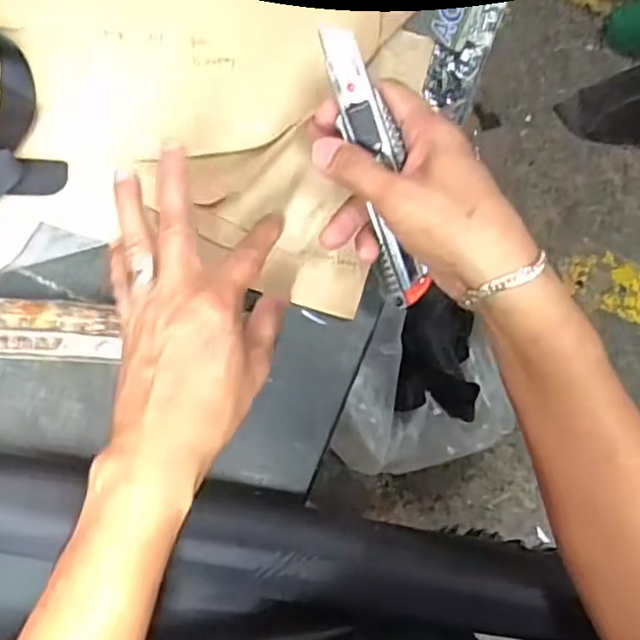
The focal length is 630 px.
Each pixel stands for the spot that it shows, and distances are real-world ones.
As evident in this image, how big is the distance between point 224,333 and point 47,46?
28.8 cm

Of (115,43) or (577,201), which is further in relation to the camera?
(577,201)

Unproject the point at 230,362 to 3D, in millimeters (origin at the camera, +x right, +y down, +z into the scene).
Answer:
(-47, 22, 334)

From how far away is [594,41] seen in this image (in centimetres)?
158.3

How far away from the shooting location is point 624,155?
154.1cm

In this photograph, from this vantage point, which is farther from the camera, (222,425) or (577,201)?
(577,201)

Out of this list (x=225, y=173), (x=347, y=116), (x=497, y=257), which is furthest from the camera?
(x=225, y=173)

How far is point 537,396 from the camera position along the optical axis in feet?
1.108

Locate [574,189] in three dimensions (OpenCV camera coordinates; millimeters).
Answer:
(619, -317, 1530)

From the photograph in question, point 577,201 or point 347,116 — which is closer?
point 347,116

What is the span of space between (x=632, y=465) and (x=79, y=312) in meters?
0.351

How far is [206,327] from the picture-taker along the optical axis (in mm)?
336

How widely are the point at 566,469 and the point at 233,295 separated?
0.203 meters

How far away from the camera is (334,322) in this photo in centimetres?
46.8

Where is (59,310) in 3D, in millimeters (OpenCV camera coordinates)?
(-177, -7, 428)

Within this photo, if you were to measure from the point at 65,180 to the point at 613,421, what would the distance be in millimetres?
390

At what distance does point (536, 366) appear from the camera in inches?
12.95

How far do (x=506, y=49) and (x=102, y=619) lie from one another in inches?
62.24

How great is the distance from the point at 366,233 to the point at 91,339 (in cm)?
20.1

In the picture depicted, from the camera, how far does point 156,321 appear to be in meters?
0.341

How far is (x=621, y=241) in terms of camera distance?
5.044 ft

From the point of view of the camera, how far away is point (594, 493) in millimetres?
329

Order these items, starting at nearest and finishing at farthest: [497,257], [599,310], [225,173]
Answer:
[497,257]
[225,173]
[599,310]
